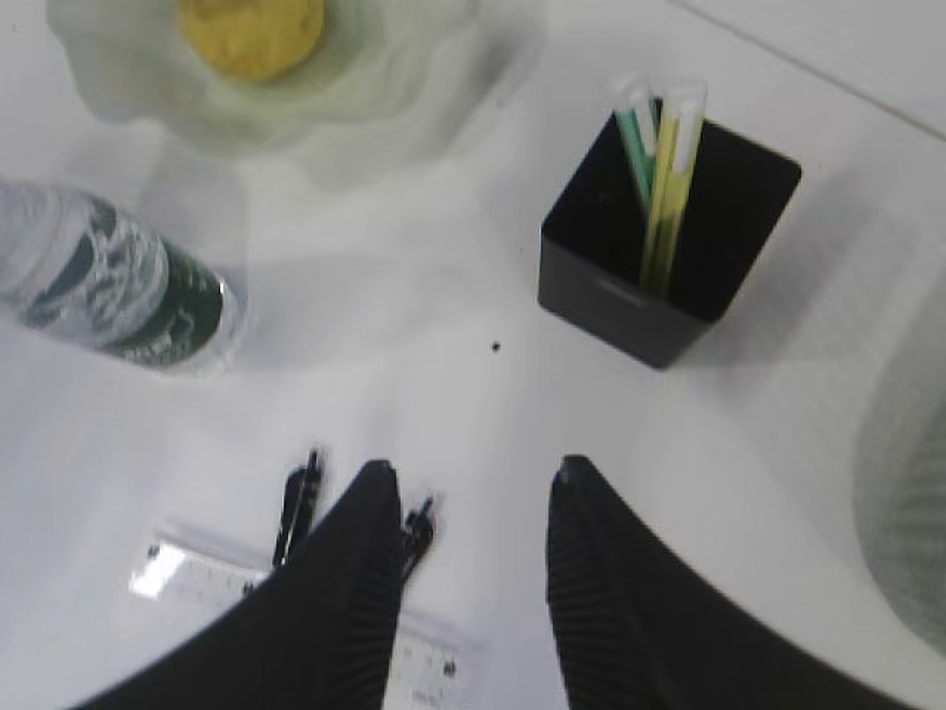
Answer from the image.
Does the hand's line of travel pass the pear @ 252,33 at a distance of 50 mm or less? Nope
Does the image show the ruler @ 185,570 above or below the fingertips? Below
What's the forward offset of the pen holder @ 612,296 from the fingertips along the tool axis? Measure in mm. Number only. 166
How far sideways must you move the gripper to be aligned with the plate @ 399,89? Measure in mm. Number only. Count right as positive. -33
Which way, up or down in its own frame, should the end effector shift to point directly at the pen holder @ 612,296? down
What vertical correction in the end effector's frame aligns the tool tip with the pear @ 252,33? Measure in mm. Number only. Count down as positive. -56
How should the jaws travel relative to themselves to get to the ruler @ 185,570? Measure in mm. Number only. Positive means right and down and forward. -135, 180, 178
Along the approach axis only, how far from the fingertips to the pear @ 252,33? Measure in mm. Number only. 304
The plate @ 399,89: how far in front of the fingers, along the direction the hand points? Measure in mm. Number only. 330
